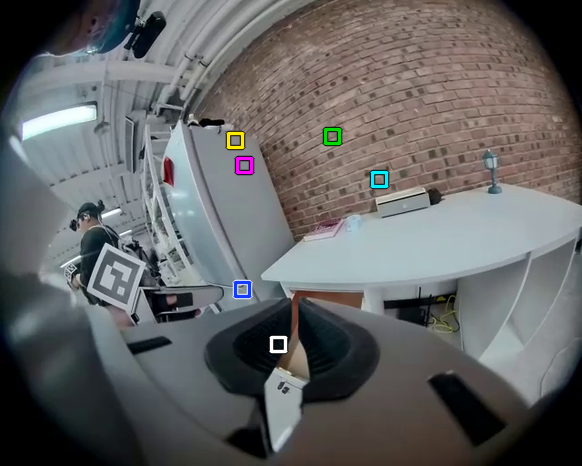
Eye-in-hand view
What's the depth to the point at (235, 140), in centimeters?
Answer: 71.3 centimetres
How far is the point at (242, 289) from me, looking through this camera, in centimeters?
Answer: 59.7 centimetres
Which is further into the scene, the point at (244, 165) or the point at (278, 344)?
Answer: the point at (244, 165)
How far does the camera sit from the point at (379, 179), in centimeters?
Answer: 67.1 centimetres
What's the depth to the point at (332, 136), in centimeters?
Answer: 70.7 centimetres
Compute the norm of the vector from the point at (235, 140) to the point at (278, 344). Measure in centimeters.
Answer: 95.9 centimetres
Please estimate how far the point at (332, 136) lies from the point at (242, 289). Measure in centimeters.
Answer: 97.0 centimetres
